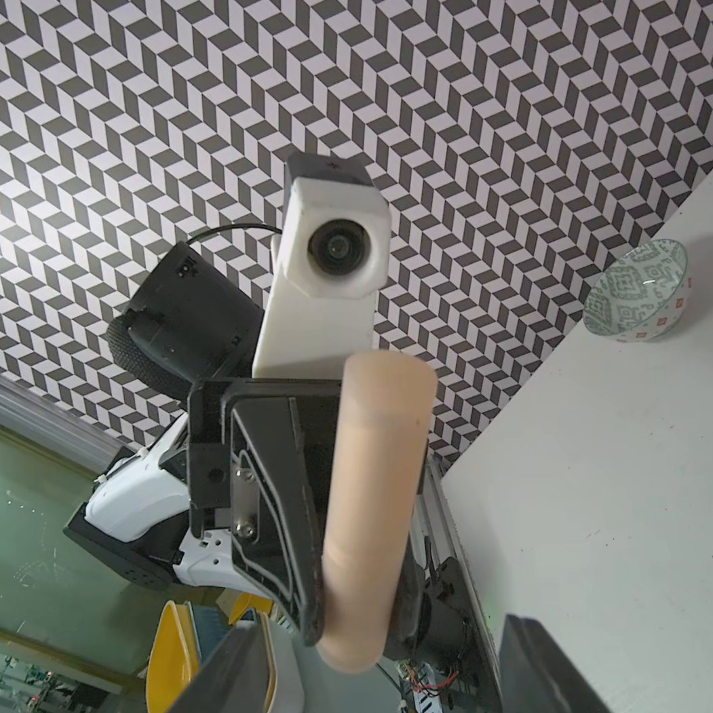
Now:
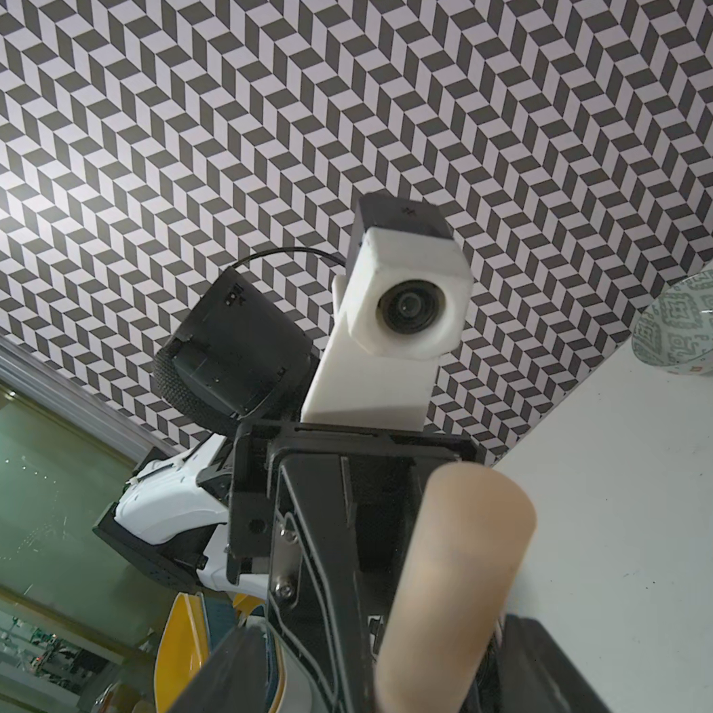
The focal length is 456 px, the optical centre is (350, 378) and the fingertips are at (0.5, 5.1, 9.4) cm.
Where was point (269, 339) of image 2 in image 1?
[222, 310]
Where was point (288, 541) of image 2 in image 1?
[245, 480]
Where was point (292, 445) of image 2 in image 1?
[243, 391]
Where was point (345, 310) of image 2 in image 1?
[281, 259]
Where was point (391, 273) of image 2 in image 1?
[316, 213]
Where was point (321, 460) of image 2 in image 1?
[270, 402]
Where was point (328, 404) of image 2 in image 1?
[277, 357]
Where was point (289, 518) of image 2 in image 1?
[243, 455]
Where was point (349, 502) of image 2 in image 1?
[297, 432]
